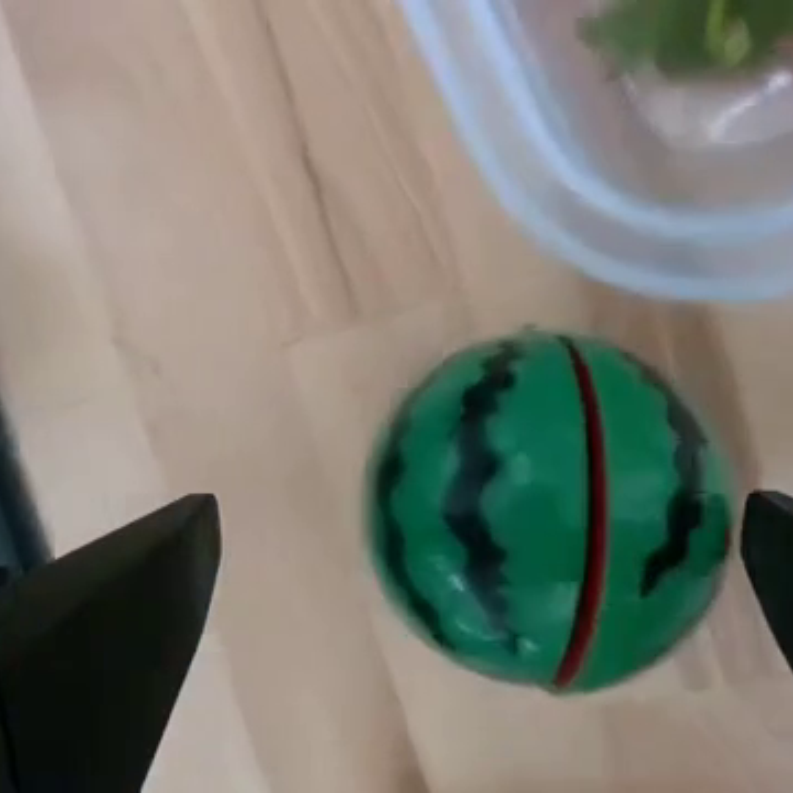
i need the depth for the watermelon seen at x=551, y=505
Answer:
I'd say 9.9 centimetres.
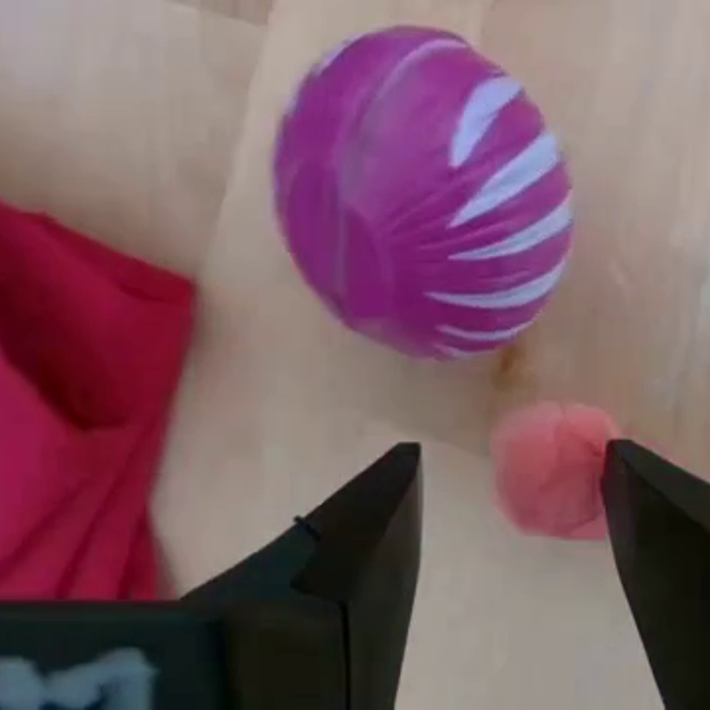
i need the depth for the pink ball seen at x=419, y=170
Answer:
I'd say 9.0 centimetres.
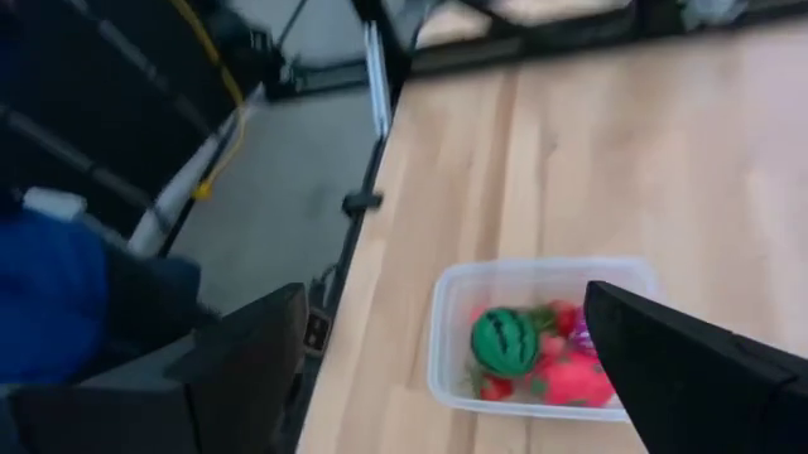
i need the depth for the watermelon seen at x=503, y=332
Answer:
I'd say 33.2 centimetres.
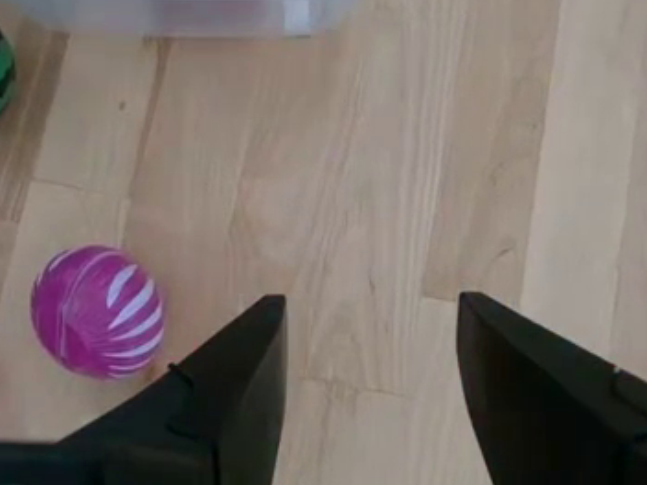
i need the depth for the purple striped toy ball seen at x=96, y=294
Answer:
I'd say 22.2 centimetres.
